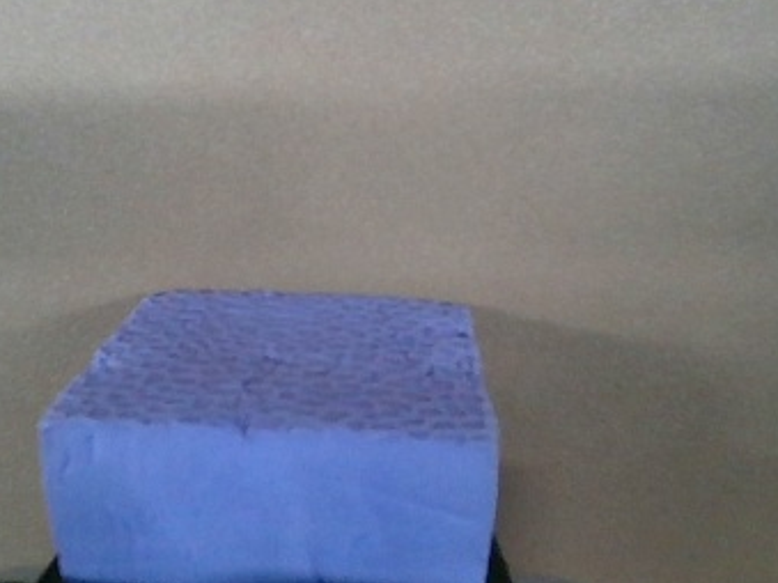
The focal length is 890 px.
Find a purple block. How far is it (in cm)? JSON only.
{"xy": [274, 462], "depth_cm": 11.1}
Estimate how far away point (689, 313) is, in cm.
16.1
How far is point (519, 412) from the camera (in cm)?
16.7
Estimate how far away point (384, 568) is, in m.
0.114
